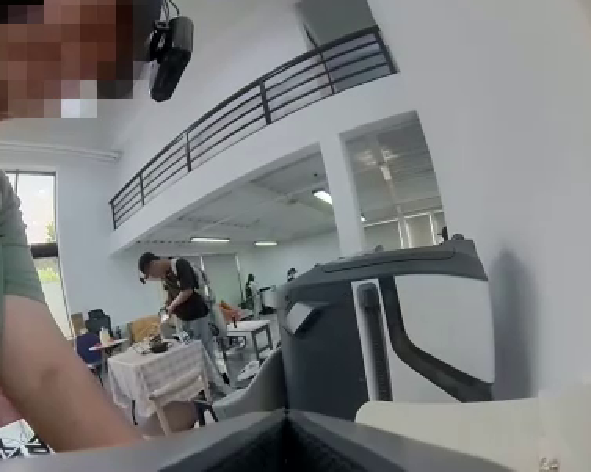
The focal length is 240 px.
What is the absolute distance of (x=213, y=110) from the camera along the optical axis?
137.93 inches

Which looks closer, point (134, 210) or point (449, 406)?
point (449, 406)

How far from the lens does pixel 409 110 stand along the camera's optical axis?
212.2cm

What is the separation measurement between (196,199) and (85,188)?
3060 mm

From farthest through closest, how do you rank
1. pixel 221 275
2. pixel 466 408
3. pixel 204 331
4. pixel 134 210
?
pixel 221 275 → pixel 134 210 → pixel 204 331 → pixel 466 408

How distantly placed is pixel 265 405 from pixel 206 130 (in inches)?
153.21

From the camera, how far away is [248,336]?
10.478ft

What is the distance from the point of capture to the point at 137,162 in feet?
14.365

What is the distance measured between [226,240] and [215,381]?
396.7 centimetres

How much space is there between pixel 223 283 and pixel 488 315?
225.18 inches

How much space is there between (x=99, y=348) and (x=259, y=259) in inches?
163.34

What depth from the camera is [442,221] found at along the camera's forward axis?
526.9 centimetres

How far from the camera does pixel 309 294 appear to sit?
2.179 ft

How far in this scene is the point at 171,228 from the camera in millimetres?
4776

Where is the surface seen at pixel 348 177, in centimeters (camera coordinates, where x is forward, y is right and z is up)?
(239.0, 52.4, 58.6)

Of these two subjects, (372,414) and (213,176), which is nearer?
(372,414)

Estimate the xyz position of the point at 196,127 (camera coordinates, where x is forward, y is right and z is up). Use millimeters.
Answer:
(3701, -1556, 1810)

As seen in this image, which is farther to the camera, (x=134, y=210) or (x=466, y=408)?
(x=134, y=210)

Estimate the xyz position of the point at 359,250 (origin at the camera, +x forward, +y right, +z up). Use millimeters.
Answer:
(2264, 620, -123)

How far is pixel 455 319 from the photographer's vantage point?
49.6 centimetres

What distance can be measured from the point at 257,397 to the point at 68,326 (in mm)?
4926

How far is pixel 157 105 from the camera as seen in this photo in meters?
4.122

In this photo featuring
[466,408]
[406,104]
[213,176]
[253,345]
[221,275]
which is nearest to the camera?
[466,408]
